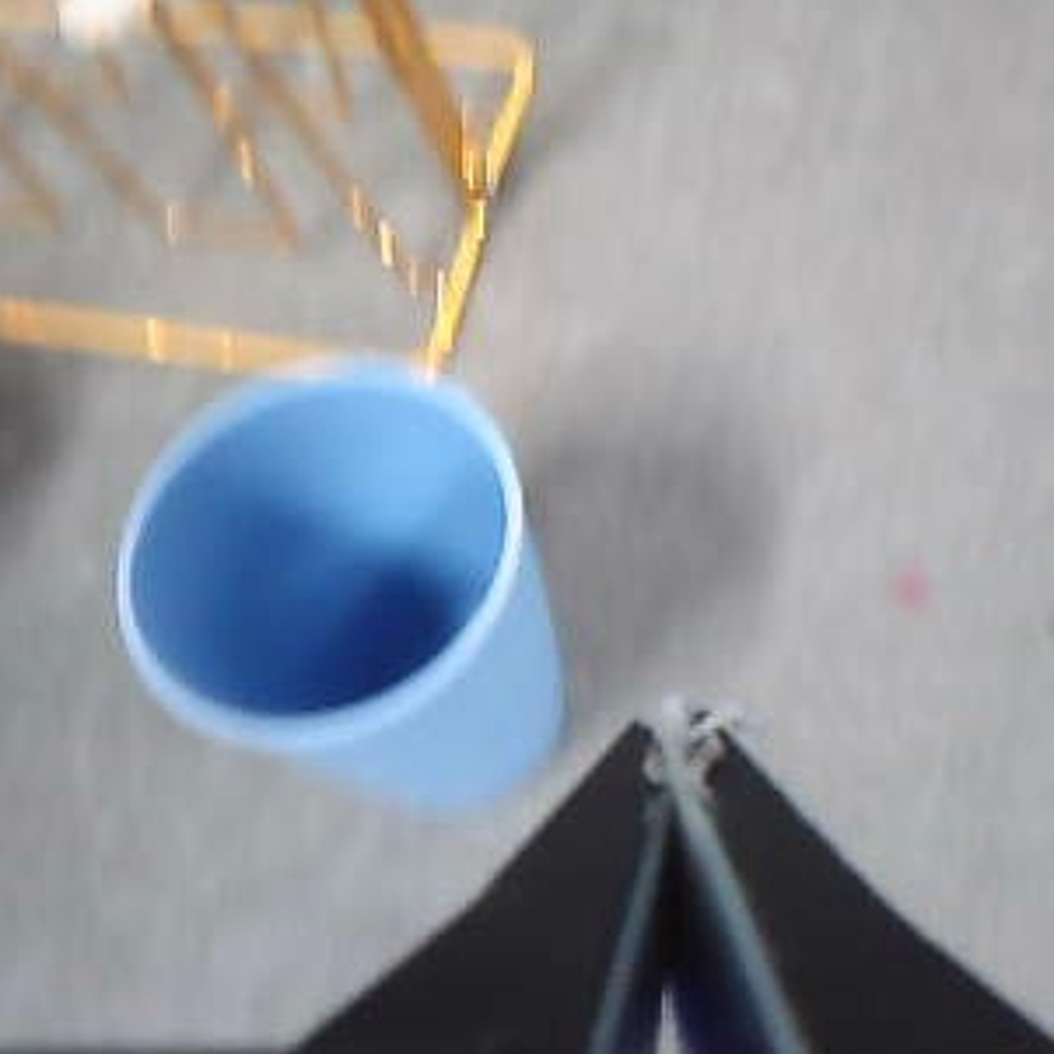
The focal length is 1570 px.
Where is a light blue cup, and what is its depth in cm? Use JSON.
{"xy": [330, 583], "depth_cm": 39.1}
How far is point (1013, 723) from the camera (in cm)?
39.1
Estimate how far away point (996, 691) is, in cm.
39.5
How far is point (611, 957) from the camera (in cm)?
9.0
